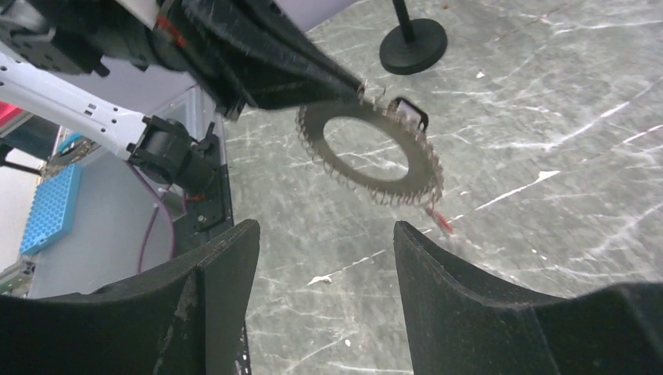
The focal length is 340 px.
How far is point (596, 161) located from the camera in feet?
1.208

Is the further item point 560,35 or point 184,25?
point 560,35

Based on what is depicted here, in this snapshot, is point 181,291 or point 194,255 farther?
point 194,255

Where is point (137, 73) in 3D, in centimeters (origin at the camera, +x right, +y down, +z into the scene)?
(-43.3, -24.2, 72.7)

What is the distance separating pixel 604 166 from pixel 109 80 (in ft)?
2.880

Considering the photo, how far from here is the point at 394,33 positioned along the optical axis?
56.7 centimetres

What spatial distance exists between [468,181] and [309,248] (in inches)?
8.84

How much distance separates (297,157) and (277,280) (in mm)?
197

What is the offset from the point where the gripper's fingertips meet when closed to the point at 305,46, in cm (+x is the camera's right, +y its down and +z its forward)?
(-1.6, -11.1, 7.6)

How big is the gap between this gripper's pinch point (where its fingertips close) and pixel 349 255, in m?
0.298

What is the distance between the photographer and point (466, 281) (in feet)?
0.266

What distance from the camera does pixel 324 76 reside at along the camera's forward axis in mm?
231

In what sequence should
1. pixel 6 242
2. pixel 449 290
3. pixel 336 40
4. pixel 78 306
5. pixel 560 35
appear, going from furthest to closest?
pixel 6 242 > pixel 336 40 > pixel 560 35 > pixel 449 290 > pixel 78 306

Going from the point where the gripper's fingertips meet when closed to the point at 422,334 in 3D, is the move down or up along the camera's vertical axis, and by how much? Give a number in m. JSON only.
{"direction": "down", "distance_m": 0.025}

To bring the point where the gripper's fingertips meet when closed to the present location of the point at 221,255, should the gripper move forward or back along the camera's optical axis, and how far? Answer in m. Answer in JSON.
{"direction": "back", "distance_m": 0.046}

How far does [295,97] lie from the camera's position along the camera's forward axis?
25.2cm

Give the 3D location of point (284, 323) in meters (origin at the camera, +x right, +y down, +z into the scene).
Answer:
(-0.068, 0.175, 0.432)

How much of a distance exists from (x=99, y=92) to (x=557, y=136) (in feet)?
2.819

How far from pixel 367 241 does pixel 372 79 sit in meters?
0.281

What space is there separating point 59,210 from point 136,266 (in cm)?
32.5

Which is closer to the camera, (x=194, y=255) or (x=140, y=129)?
(x=194, y=255)

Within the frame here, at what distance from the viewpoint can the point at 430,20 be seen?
546 millimetres

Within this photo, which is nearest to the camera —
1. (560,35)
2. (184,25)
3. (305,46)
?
(184,25)

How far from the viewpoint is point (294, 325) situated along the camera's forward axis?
0.426 meters

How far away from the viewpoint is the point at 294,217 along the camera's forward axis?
1.646ft

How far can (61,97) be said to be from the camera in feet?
1.419

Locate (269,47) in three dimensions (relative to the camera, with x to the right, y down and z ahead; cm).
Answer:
(-4.3, -8.7, 21.3)
